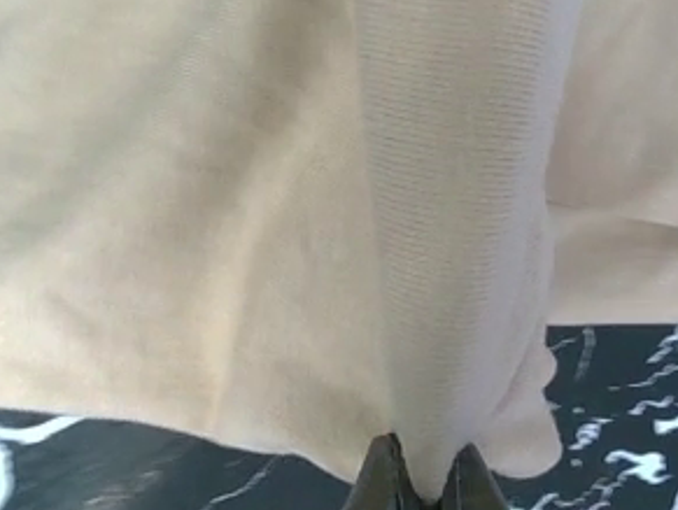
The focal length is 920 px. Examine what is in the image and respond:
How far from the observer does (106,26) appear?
0.194 metres

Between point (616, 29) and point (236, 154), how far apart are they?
104 millimetres

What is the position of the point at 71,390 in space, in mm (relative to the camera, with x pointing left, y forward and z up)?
(55, 194, -28)

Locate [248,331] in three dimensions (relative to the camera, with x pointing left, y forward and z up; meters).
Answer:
(0.019, 0.194, -0.016)

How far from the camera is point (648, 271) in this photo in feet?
0.806

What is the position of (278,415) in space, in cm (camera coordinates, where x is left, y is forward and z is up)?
(1.2, 19.0, -3.4)

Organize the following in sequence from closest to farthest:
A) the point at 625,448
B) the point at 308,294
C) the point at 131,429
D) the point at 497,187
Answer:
the point at 497,187
the point at 308,294
the point at 131,429
the point at 625,448

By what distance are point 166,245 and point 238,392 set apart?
0.034 metres

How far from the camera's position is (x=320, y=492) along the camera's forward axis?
0.833 ft

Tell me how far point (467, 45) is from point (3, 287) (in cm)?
10.8

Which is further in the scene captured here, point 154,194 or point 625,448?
point 625,448

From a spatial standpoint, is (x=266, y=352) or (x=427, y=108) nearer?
(x=427, y=108)

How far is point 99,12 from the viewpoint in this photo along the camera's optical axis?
0.635ft

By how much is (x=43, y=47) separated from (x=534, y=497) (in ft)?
0.594

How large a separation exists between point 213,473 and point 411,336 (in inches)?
5.00

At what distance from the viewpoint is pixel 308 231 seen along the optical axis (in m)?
0.191

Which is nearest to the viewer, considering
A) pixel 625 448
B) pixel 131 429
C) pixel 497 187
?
pixel 497 187

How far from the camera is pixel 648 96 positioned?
23.4cm

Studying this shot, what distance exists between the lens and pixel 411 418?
13.4 cm

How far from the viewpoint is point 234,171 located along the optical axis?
19.6 centimetres

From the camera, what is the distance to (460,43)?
0.136 m

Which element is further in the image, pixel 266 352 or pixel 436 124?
pixel 266 352

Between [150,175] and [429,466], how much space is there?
0.099 m
